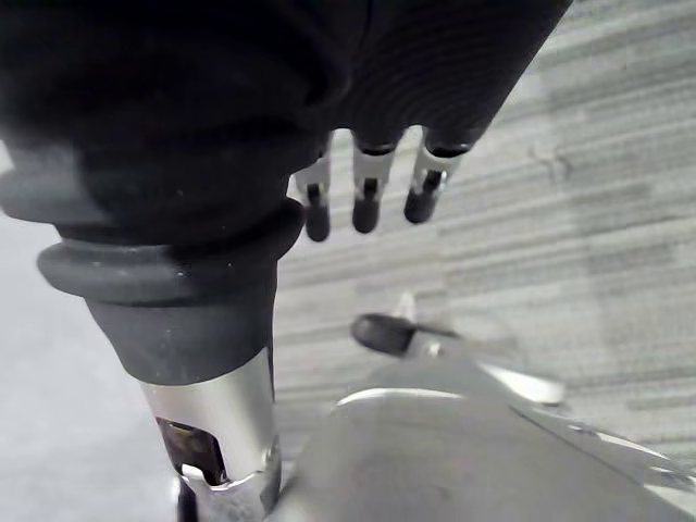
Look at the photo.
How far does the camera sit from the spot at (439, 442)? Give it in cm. It's roughly 13.0 centimeters from the lens.
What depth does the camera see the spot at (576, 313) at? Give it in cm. The depth is 48.7 centimeters.
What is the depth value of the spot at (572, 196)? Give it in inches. That's 19.8 inches.
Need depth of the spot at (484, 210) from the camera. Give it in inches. It's roughly 21.3 inches from the lens.
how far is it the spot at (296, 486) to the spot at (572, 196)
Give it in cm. Looks like 56.6 centimeters.
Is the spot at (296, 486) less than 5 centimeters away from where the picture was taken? nope
